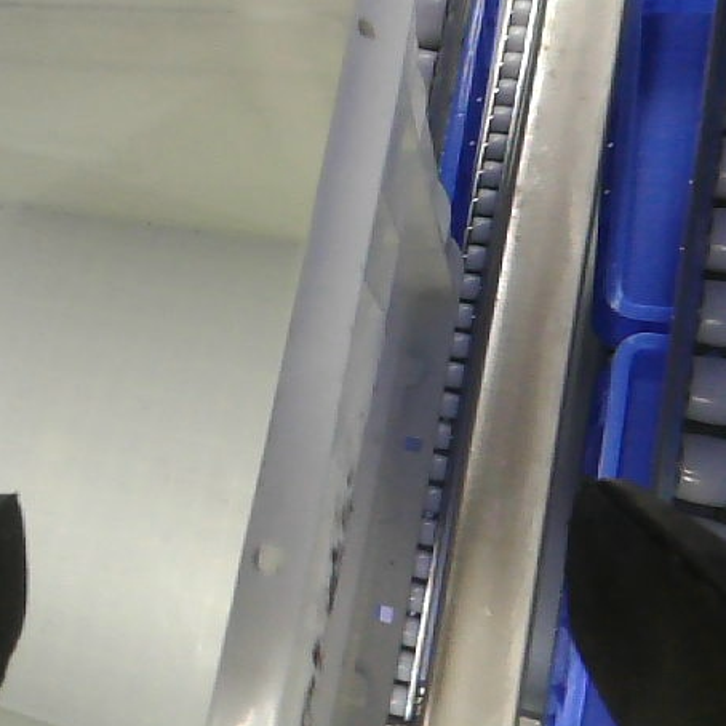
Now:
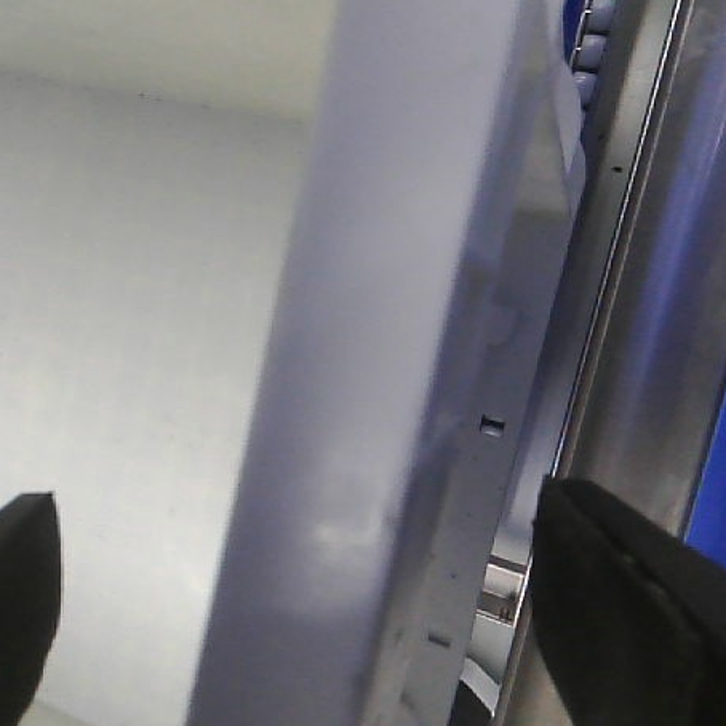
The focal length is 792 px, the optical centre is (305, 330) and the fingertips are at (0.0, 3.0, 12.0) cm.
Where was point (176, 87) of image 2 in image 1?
[177, 213]
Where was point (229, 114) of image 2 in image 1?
[213, 234]
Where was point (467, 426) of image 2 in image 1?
[393, 448]
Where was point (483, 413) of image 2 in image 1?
[405, 436]
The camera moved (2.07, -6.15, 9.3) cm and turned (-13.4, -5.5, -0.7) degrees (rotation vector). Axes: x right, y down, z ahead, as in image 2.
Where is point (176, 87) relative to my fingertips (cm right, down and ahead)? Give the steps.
Same point in image 1: (177, 213)
Lens distortion: small
With the camera's turn undone = (177, 213) rotated by (13.4, 5.5, 0.7) degrees = (251, 14)
Parallax in x = 251 - 176 = 75 px
Pixels from centre = 251 - 305 = -54 px
Depth = (focal length × move right - pixels from centre × move ahead) / parallax = (792 × 2.07 - (-54) × 9.3) / 75 = (1639.44 - (-502.2)) / 75 = 2141.64 / 75 = 28.6 cm
Right of the camera = (x - centre x) × depth / focal length = (176 - 305) × 28.6 / 792 = -4.7 cm
Down from the camera = (y - centre y) × depth / focal length = (87 - 330) × 28.6 / 792 = -8.8 cm
From the fingertips = (right, down, depth) - fingertips = (-4.7, -8.8, 28.6) - (0.0, 3.0, 12.0) = (-4.7, -11.8, 16.6) cm
Would closing now pinch that exact spot? no
